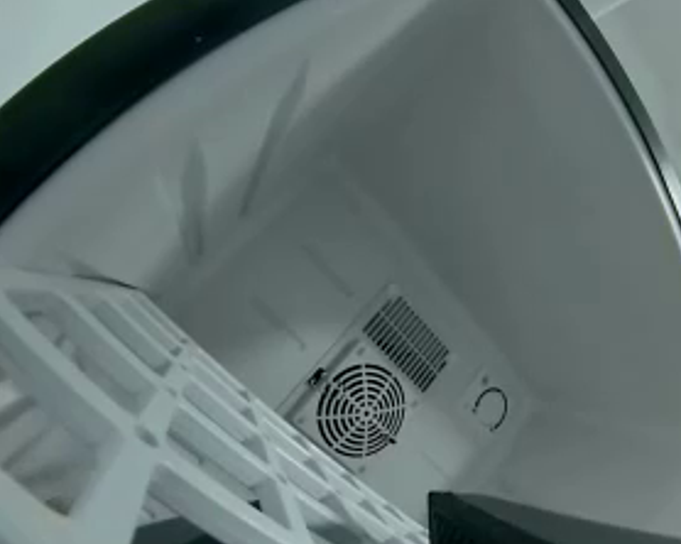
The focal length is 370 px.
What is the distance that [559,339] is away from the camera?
0.857 feet

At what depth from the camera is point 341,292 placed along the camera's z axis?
0.958 ft

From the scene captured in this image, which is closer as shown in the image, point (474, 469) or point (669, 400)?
point (669, 400)

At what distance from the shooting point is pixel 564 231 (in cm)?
19.4

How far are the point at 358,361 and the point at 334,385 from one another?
28 millimetres

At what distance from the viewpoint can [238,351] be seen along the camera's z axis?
0.261 m

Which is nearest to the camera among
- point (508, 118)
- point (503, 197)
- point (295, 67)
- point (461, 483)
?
point (295, 67)

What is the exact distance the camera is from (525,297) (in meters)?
0.257

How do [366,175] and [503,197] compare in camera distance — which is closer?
[503,197]

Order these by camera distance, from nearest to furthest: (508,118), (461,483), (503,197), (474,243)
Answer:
(508,118) → (503,197) → (474,243) → (461,483)

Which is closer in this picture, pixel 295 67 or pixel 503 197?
pixel 295 67

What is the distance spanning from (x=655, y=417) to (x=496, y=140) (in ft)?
0.862

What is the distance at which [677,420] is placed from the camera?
215mm

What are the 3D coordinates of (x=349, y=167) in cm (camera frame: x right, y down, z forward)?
(0.7, -8.3, 29.0)

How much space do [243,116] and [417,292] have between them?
0.788ft

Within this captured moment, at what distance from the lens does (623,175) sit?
0.148 meters

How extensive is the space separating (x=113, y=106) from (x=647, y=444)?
39.3 cm

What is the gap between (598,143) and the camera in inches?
5.77

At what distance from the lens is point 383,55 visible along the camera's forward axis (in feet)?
0.463

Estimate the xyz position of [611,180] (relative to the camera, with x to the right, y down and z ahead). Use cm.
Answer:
(13.1, -4.7, 15.4)

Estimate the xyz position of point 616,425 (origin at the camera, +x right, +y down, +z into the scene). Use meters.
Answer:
(0.252, 0.136, 0.270)

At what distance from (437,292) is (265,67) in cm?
26.3

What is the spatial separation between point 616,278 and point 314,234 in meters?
0.211
